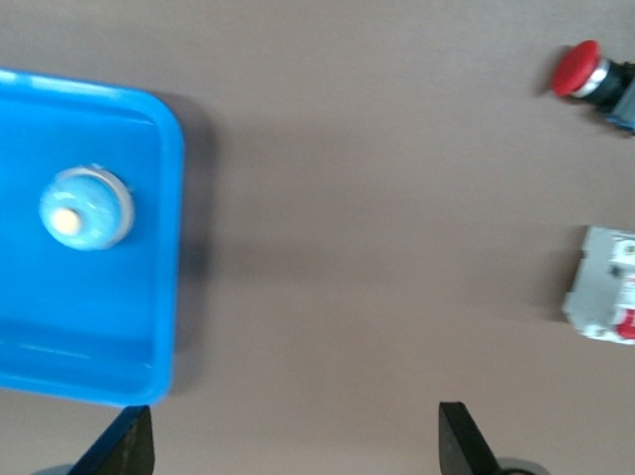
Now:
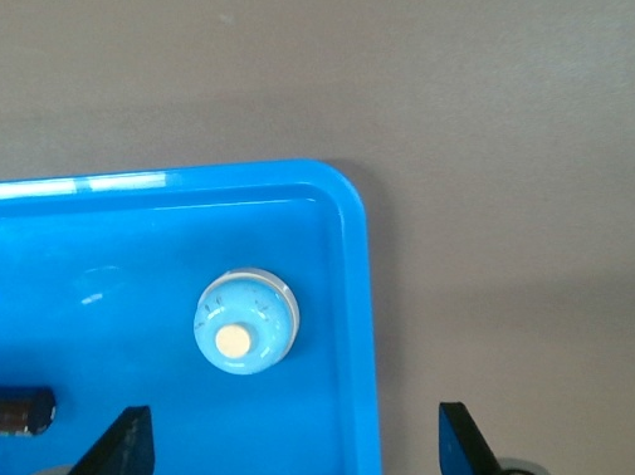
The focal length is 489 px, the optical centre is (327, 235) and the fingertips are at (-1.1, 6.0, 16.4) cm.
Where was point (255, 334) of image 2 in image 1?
[85, 221]
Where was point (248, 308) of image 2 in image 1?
[83, 199]
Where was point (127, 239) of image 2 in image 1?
out of view
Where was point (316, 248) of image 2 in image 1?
[152, 163]
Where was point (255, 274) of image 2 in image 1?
[98, 174]
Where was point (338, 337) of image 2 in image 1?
[160, 236]
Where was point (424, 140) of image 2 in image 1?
[250, 94]
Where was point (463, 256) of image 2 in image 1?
[268, 195]
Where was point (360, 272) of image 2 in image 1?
[173, 189]
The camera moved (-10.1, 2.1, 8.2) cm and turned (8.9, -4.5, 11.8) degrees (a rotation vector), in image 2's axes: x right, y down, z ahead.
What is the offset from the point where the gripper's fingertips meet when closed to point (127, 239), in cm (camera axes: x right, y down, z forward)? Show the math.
Same point in image 1: out of view, so can't triangulate
Estimated depth: about 31.6 cm
Right of the camera = (x - centre x) * depth / focal length = (127 - 327) * 31.6 / 489 = -12.9 cm
Down from the camera = (y - centre y) * depth / focal length = (239 - 235) * 31.6 / 489 = 0.3 cm
From the fingertips = (right, down, depth) - fingertips = (-12.9, 0.3, 31.6) - (-1.1, 6.0, 16.4) = (-11.8, -5.7, 15.2) cm
Would the fingertips close on that exact spot? no
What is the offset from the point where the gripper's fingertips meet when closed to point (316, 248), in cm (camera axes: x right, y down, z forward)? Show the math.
Same point in image 1: (152, 163)
Lens distortion: small
With the camera's turn undone = (152, 163) rotated by (-8.9, 4.5, -11.8) degrees = (192, 272)
Parallax in x = 192 - 316 = -124 px
Pixels from centre = 192 - 327 = -135 px
Depth = (focal length * move right - pixels from centre * move ahead) / parallax = (489 * (-10.1) - (-135) * 8.2) / (-124) = (-4938.9 - (-1107)) / (-124) = -3831.9 / (-124) = 30.9 cm
Right of the camera = (x - centre x) * depth / focal length = (316 - 327) * 30.9 / 489 = -0.7 cm
Down from the camera = (y - centre y) * depth / focal length = (248 - 235) * 30.9 / 489 = 0.8 cm
From the fingertips = (right, down, depth) - fingertips = (-0.7, 0.8, 30.9) - (-1.1, 6.0, 16.4) = (0.4, -5.2, 14.5) cm
Would the fingertips close on that exact spot? no
